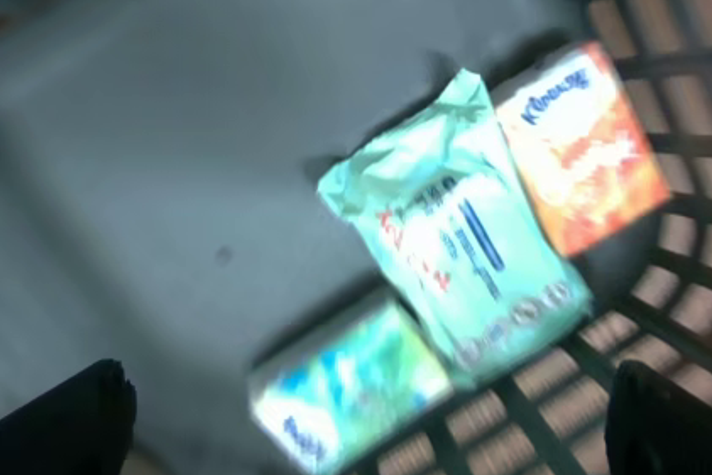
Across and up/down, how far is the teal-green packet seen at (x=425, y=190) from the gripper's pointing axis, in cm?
The gripper should go 3.3 cm to the right and 2.4 cm down.
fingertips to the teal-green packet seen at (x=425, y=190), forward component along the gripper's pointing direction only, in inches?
Roughly 5.2 in ahead of the tips.
